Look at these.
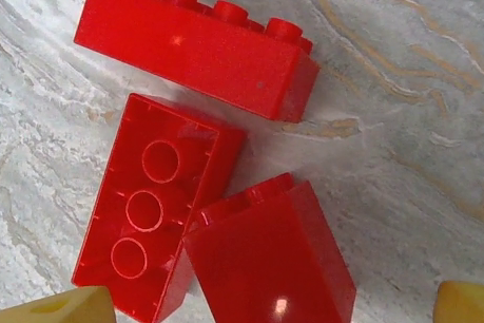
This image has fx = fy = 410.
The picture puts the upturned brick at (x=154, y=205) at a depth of 12.6 cm.
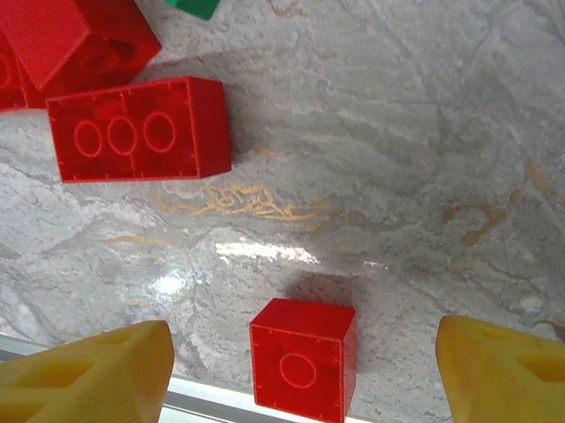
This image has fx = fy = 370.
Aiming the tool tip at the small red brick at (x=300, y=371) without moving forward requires 0.1 cm to the left and 2.9 cm down.
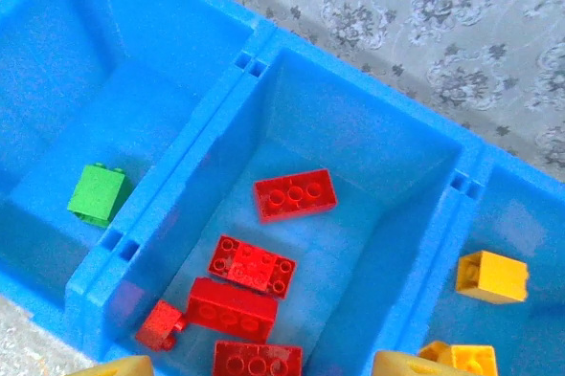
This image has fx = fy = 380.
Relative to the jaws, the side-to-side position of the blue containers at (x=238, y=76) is 1.3 cm to the left.
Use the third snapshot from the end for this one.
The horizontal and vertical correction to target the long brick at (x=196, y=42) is 2.0 cm to the left and 5.1 cm up.
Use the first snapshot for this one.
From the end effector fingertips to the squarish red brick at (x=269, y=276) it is 1.0 cm.
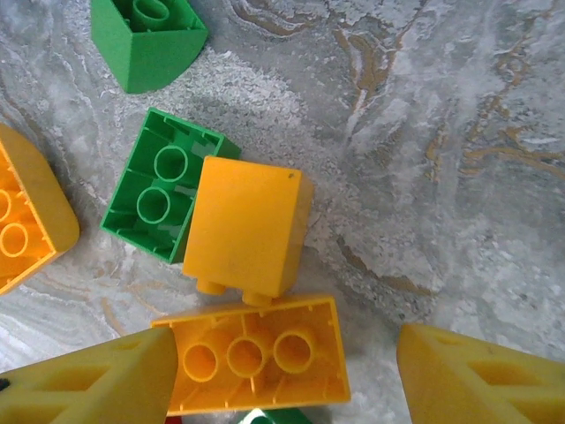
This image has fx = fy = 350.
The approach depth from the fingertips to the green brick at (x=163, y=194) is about 4.8 cm.
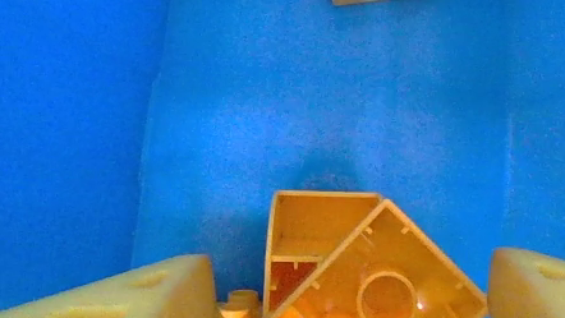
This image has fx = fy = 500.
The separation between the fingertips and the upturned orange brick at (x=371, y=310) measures 1.6 cm.
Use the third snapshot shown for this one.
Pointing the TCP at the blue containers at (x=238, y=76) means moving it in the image up.
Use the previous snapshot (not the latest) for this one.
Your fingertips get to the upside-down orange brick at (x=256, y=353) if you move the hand 1.0 cm to the left, 2.2 cm down and 1.6 cm forward.
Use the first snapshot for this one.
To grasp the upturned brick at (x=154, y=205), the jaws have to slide left.
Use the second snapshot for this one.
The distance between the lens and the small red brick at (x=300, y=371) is 11.8 cm.
